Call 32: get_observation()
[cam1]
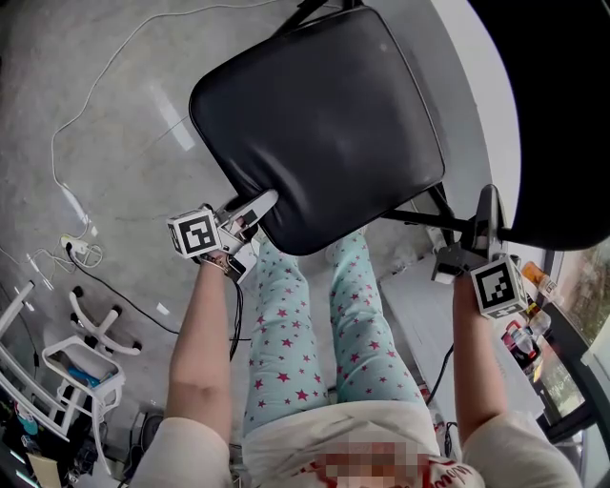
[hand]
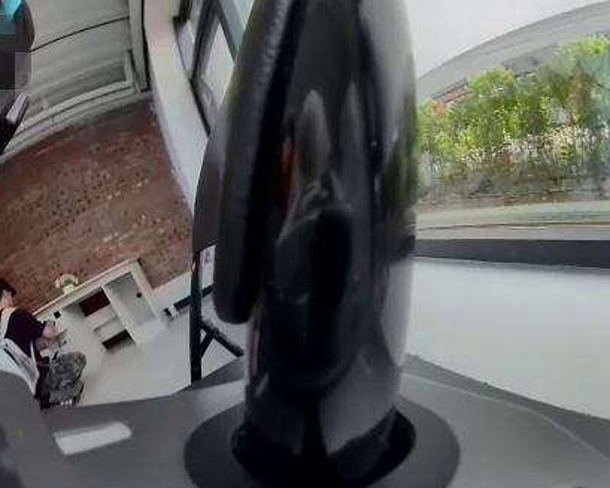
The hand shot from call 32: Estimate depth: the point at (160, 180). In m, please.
Roughly 2.33 metres from the viewpoint.
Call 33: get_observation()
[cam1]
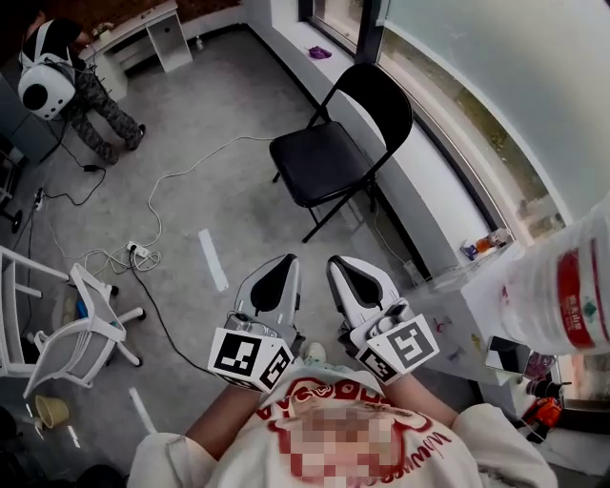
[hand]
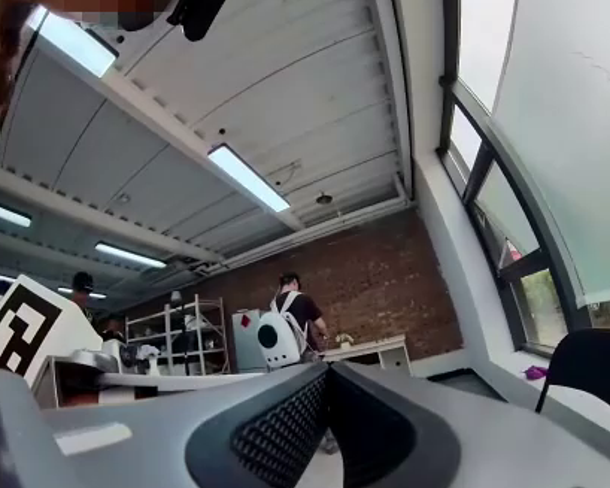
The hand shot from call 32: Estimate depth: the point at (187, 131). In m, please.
1.50 metres.
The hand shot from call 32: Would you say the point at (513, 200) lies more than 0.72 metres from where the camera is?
nope
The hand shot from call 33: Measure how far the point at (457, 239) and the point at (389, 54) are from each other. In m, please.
Roughly 1.64 metres.
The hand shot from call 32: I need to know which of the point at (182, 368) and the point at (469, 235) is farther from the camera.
The point at (182, 368) is deeper.
